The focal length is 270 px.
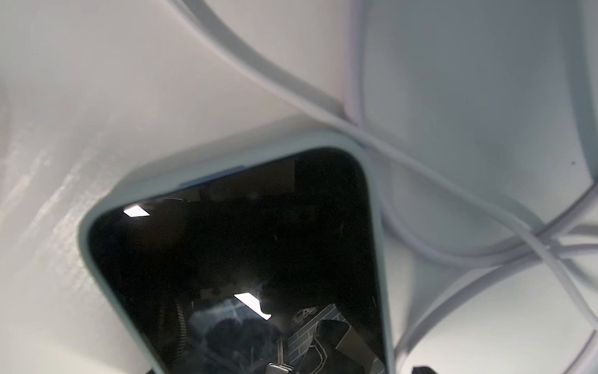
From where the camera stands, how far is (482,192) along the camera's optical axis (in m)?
0.08

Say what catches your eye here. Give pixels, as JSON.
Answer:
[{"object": "cable", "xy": [452, 188]}]

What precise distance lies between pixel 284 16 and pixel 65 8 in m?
0.04

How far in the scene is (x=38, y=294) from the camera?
65 millimetres

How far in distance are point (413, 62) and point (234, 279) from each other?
6.7cm

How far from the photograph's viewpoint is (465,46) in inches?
2.60

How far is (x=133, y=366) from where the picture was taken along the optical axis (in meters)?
0.08

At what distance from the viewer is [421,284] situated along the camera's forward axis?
0.283ft

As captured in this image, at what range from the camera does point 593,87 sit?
75 mm

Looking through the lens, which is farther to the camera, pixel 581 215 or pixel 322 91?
pixel 581 215

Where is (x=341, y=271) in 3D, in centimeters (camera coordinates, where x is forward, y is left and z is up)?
(7.6, -1.2, -2.3)

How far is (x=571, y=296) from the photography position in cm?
10.1

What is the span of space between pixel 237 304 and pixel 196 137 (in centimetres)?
4.4

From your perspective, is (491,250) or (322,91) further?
(491,250)

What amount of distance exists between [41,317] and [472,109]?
0.409 ft

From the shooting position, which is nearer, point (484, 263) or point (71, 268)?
point (71, 268)

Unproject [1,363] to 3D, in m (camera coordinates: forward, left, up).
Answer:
(0.069, 0.085, -0.047)

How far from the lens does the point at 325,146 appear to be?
0.217ft
